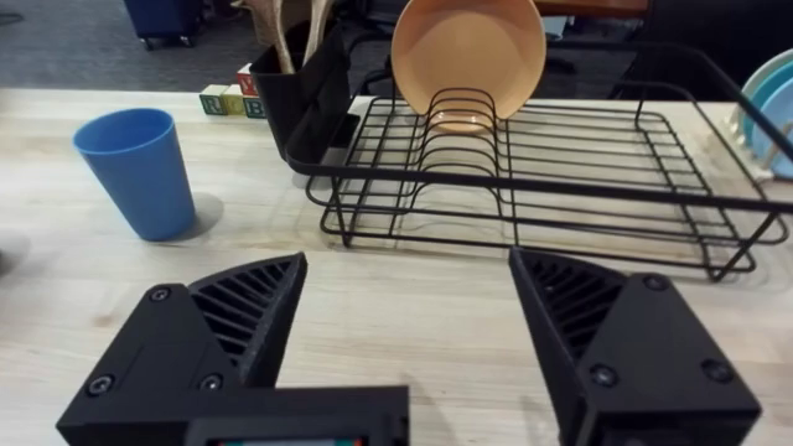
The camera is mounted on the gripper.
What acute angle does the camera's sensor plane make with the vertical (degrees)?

41 degrees

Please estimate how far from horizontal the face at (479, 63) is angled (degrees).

65 degrees

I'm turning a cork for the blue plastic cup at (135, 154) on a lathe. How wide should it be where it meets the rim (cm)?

7.1 cm

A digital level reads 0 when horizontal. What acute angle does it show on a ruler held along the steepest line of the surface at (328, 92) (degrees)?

89 degrees

